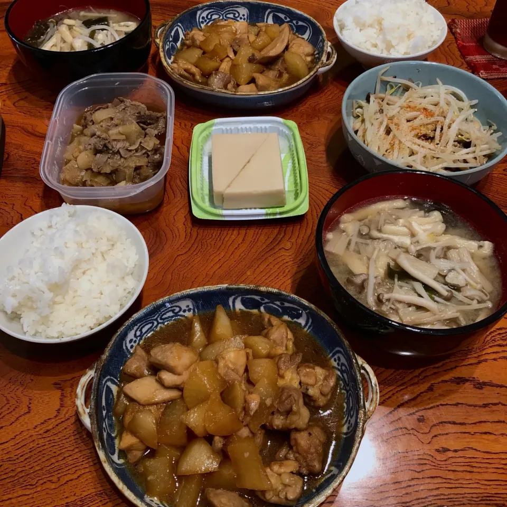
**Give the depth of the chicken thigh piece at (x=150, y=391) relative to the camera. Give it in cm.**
41.4

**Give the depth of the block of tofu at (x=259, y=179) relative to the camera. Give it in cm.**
52.2

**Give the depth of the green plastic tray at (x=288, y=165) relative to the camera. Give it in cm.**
56.9

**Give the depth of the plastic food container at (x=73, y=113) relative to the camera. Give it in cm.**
57.0

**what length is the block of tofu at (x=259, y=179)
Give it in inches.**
2.8

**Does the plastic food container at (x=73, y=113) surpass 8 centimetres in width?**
Yep.

